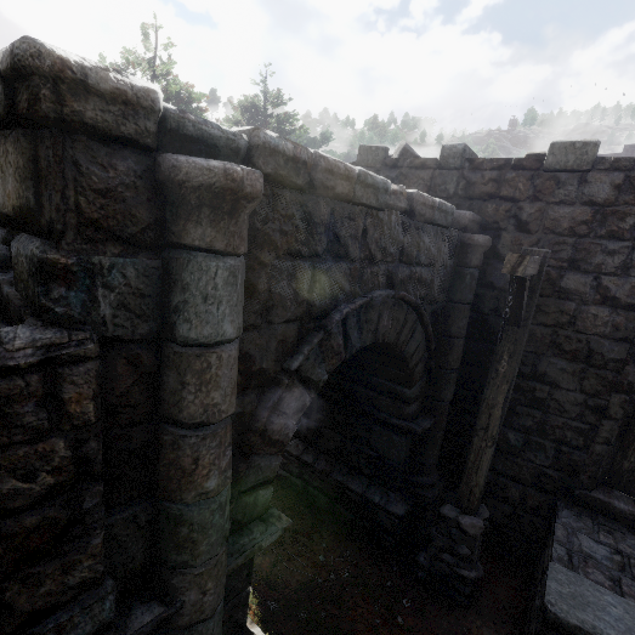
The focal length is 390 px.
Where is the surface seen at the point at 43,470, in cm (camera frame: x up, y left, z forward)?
(-70, 125, 170)

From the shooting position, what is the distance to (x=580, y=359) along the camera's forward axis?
543 centimetres

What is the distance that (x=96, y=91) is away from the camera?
1.66m

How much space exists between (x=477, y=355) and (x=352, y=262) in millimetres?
3586

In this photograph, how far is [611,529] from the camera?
519cm

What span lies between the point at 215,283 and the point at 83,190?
719 mm

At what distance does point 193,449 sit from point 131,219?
1.32 meters

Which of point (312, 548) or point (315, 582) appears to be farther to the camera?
point (312, 548)

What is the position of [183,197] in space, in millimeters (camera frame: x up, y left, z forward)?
(599, 672, 1968)

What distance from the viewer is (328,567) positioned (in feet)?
17.8

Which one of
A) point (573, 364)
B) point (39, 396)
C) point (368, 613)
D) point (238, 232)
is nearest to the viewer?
point (39, 396)

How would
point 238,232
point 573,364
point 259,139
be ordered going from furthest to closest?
point 573,364, point 259,139, point 238,232

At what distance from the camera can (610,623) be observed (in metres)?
3.67

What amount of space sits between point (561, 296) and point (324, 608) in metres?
5.16

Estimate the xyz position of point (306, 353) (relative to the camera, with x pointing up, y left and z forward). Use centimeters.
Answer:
(-30, 9, 314)

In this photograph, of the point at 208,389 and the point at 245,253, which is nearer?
the point at 208,389

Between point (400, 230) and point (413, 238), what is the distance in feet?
1.21

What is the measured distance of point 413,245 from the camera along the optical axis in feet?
14.4

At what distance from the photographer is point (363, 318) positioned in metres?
3.89

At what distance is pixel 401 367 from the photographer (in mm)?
5219

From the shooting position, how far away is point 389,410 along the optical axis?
18.7 feet

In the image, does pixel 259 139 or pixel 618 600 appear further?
pixel 618 600

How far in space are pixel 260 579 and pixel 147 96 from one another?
551 cm
